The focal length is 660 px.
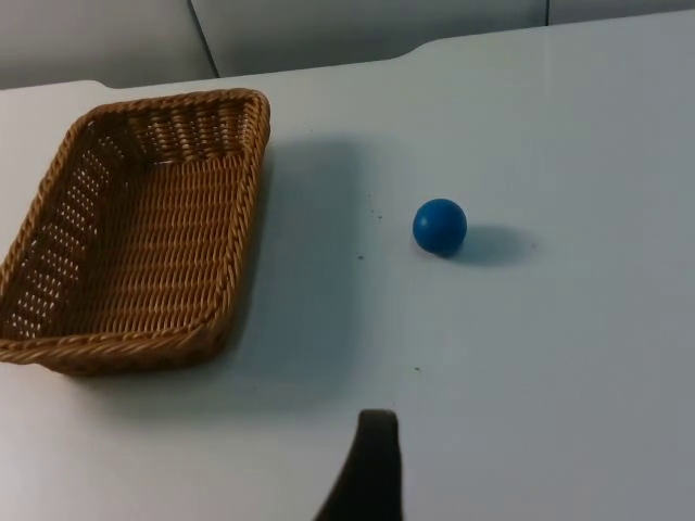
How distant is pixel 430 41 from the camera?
788mm

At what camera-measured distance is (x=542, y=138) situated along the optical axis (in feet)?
2.002

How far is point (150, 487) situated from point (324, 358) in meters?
0.147

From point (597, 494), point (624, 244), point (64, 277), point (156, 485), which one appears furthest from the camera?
point (64, 277)

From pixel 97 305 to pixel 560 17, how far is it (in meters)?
0.586

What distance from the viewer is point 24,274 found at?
526 mm

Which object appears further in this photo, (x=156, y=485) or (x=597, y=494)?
(x=156, y=485)

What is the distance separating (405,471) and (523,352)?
0.119m

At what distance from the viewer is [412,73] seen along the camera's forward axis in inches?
28.42

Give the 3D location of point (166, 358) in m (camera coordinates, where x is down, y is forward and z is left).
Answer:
(0.059, 0.490, 0.133)

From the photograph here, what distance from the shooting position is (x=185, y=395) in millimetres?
490

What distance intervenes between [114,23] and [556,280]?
61.4 centimetres

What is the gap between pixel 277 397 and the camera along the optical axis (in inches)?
18.65

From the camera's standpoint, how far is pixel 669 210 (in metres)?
0.524

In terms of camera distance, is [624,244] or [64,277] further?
[64,277]

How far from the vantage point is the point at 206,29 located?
79.4cm

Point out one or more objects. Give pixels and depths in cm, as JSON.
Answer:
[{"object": "ball", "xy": [440, 227], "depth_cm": 51.0}, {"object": "basket", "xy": [255, 163], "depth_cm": 57.2}]

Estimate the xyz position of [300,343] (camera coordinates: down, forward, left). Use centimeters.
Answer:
(4.9, 50.2, 3.5)
